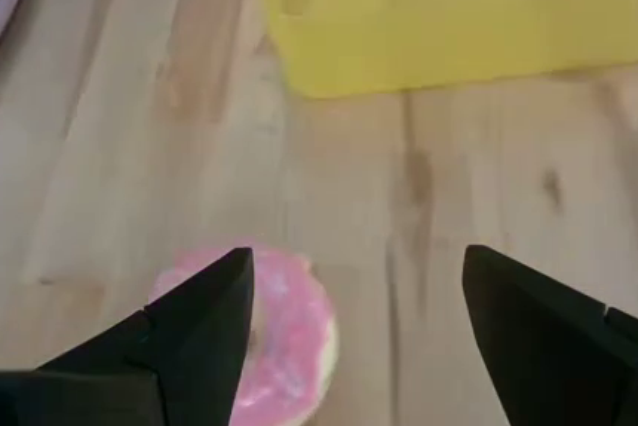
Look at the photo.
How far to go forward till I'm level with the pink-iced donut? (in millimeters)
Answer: around 51 millimetres
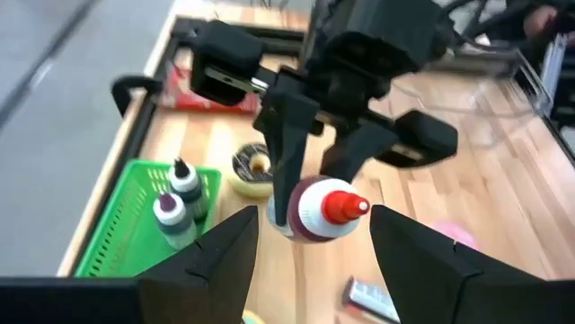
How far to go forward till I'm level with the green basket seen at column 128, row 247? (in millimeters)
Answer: around 195 millimetres
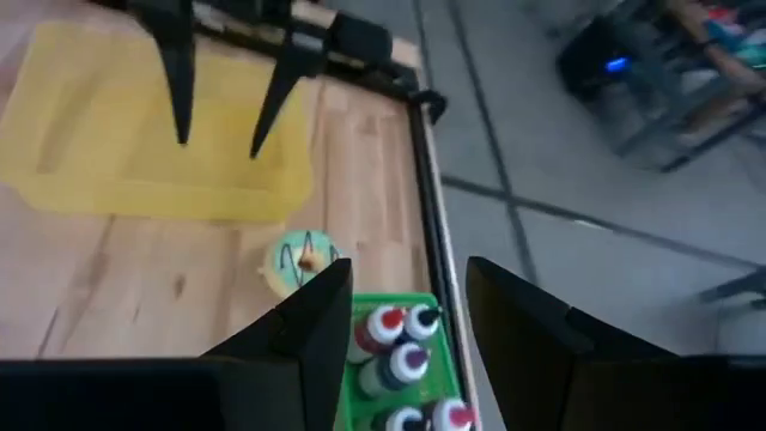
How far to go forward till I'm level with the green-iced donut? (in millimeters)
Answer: around 267 millimetres
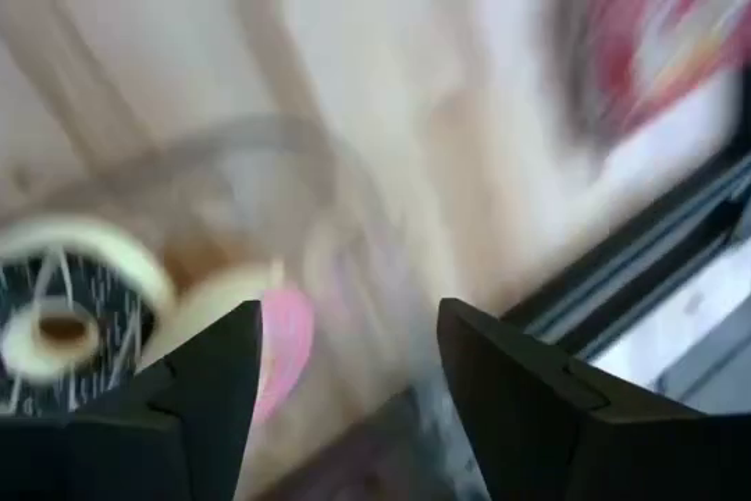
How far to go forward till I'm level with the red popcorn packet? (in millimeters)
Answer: around 188 millimetres
